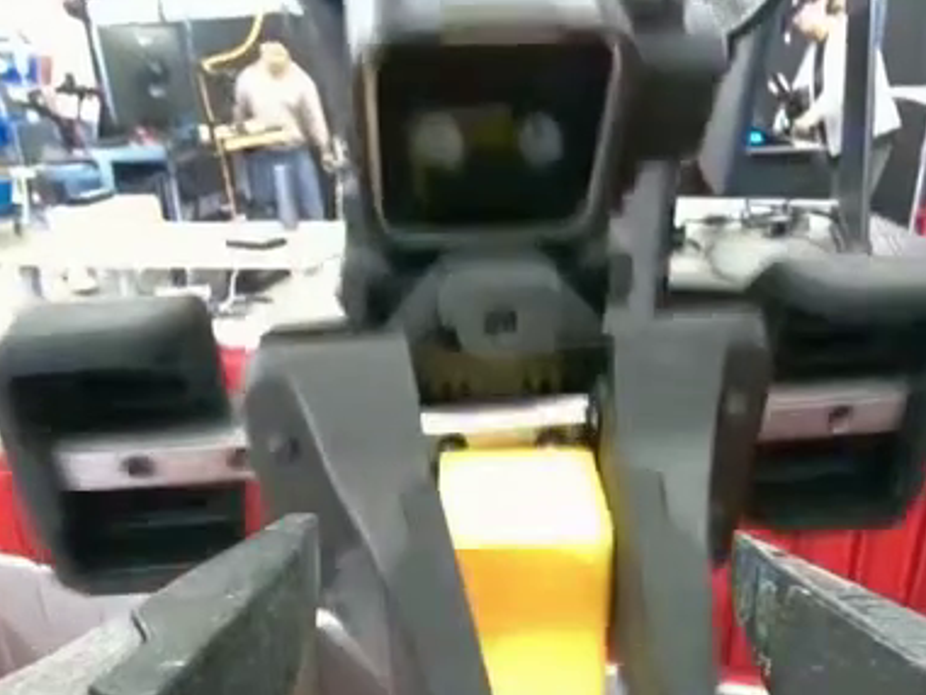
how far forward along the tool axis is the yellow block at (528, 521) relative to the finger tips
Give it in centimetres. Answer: 1.4 centimetres in the pointing direction.
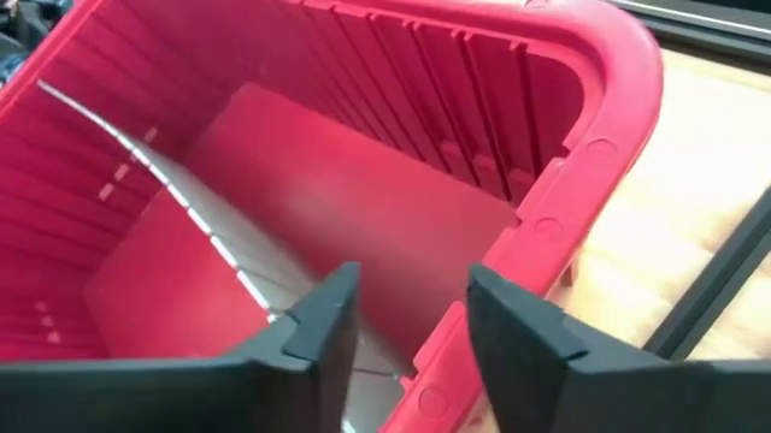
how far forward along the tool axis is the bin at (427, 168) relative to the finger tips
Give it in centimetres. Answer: 22.5 centimetres in the pointing direction.
